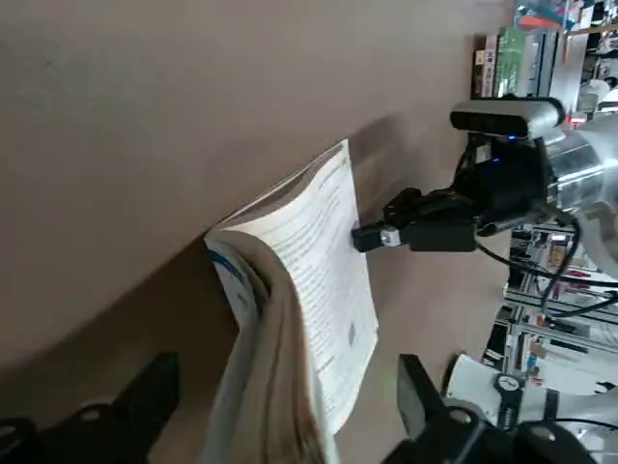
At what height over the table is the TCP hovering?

9.5 cm

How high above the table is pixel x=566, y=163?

16.8 cm

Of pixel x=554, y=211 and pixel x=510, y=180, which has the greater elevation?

pixel x=554, y=211

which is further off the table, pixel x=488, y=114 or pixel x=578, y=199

pixel x=578, y=199

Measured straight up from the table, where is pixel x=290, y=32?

0.0 cm

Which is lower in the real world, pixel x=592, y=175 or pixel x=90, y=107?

pixel x=90, y=107

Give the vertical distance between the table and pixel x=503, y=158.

11.5 cm

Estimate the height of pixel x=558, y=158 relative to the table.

16.2 cm

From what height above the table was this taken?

18.4 cm

